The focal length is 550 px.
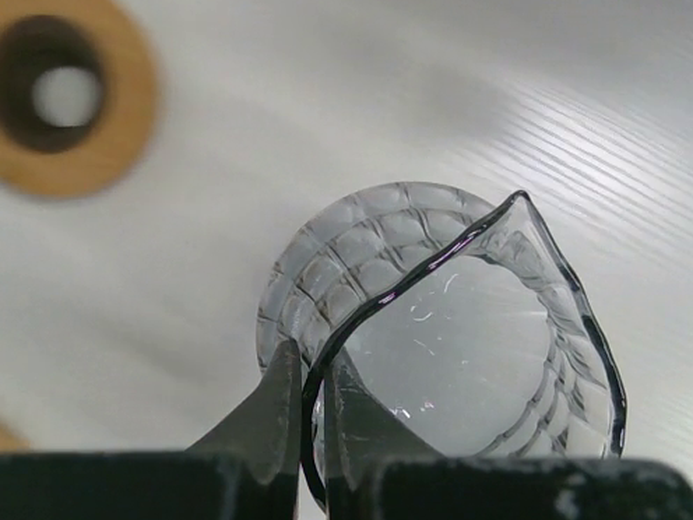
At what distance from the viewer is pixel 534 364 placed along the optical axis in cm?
18.7

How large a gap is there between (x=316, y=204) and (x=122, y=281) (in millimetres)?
106

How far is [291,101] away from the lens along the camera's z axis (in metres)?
0.268

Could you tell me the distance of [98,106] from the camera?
249 millimetres

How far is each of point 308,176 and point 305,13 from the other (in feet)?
0.254

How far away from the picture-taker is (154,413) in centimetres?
27.6

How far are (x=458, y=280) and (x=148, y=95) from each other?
0.540 ft

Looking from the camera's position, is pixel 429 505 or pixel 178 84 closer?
pixel 429 505

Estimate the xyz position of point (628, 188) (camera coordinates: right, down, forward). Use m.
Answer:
(0.138, -0.035, 0.274)

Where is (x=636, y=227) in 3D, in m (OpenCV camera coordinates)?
(0.143, -0.016, 0.275)

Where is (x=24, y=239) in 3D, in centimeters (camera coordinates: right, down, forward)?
(-16.4, -1.0, 27.0)

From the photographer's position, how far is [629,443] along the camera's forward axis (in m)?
0.282

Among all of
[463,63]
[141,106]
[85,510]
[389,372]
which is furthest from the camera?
[463,63]

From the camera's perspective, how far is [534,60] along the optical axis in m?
0.269

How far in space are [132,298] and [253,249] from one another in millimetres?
67

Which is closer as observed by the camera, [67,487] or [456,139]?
[67,487]

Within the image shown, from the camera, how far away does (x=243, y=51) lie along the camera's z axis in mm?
267

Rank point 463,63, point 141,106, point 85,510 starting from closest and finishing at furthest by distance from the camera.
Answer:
point 85,510 → point 141,106 → point 463,63

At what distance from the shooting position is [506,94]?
270 mm

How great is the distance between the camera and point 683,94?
272 millimetres

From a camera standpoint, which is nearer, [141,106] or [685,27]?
[141,106]

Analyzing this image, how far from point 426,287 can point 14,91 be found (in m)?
0.213

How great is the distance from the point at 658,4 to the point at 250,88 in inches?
7.79
